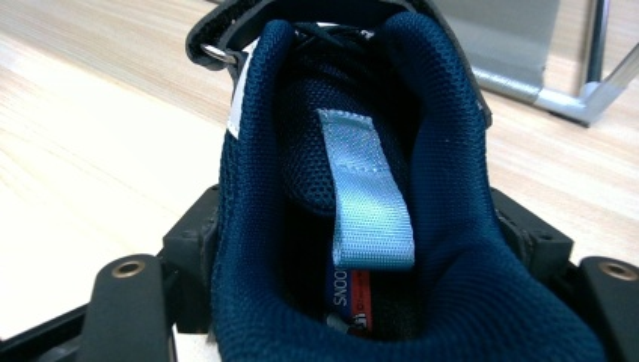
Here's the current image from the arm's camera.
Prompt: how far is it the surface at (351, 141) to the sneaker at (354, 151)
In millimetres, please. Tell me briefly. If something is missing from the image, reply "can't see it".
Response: Close to 3 mm.

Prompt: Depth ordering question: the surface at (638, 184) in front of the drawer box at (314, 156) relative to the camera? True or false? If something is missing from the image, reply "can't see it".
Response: can't see it

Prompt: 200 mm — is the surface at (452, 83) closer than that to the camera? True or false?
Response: true

